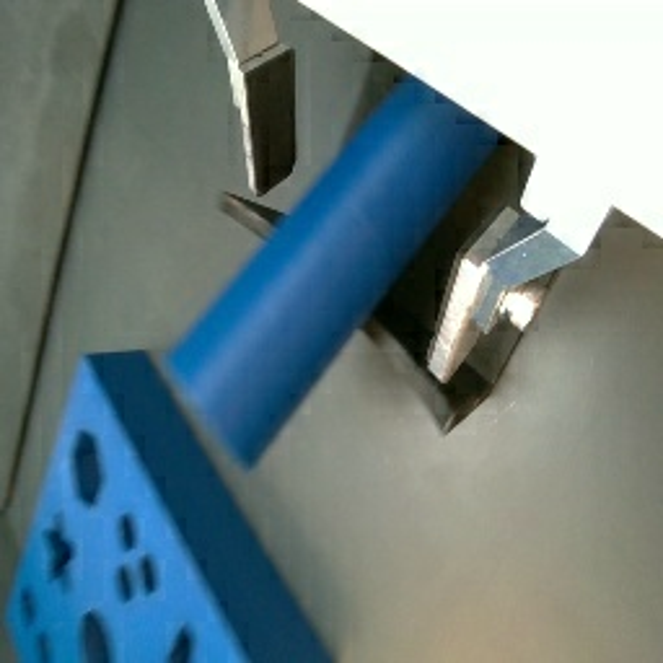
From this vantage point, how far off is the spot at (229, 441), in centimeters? 12.0 centimeters.
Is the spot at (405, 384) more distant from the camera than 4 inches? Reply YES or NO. YES.
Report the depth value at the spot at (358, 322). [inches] 5.5 inches.
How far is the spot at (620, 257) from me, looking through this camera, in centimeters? 16.5 centimeters.
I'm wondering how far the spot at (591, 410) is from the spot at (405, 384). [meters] 0.083 meters.
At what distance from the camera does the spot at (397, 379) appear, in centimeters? 21.7 centimeters.
